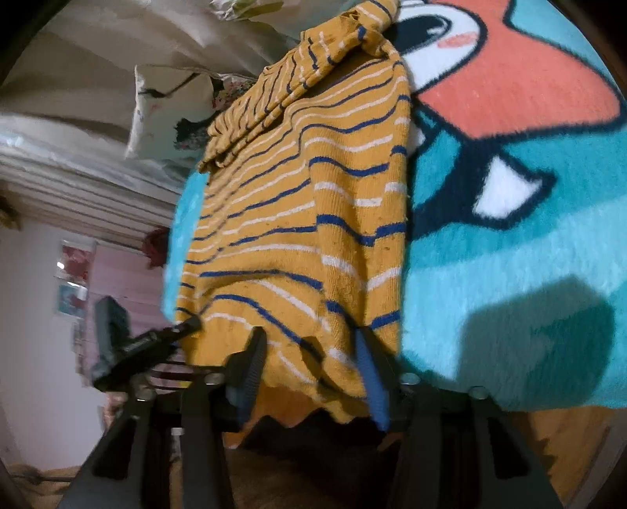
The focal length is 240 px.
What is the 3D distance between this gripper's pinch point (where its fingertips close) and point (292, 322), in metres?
0.032

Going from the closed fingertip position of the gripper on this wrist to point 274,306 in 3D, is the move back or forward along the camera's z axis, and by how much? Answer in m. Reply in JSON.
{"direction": "forward", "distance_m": 0.047}

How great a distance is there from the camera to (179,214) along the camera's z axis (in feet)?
1.972

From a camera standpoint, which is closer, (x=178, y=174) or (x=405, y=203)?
(x=405, y=203)

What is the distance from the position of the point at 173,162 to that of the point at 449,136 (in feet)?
2.544

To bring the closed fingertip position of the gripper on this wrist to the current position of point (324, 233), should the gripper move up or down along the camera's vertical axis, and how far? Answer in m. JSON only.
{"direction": "up", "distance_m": 0.055}

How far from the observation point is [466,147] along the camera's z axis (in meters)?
0.101

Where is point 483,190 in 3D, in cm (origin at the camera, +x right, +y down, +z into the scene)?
(8.7, -3.8, 9.3)

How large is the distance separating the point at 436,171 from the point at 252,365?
135 millimetres

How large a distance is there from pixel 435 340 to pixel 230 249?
8.31 inches

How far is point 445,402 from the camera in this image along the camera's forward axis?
64mm

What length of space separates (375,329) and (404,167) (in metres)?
0.091

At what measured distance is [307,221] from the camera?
0.169 m

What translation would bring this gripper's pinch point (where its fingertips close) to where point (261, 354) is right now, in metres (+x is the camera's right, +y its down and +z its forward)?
(-0.024, 0.004, -0.024)

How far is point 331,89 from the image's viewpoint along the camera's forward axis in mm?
191

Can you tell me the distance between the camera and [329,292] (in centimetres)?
12.4

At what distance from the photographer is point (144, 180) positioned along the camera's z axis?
627mm

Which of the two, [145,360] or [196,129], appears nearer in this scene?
[145,360]

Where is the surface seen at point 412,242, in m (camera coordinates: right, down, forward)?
(0.055, -0.013, 0.119)

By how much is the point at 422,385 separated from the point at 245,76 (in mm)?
583

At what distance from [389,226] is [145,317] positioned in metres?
2.055

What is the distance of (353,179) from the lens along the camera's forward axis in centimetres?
14.5

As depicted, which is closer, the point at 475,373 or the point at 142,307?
the point at 475,373

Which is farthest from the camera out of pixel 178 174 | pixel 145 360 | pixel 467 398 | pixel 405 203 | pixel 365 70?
pixel 178 174

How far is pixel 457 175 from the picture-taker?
0.105 meters

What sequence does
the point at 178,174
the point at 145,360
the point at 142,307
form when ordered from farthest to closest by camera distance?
the point at 142,307 > the point at 178,174 > the point at 145,360

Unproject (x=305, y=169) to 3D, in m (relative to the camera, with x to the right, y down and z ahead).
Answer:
(-0.004, -0.079, 0.184)
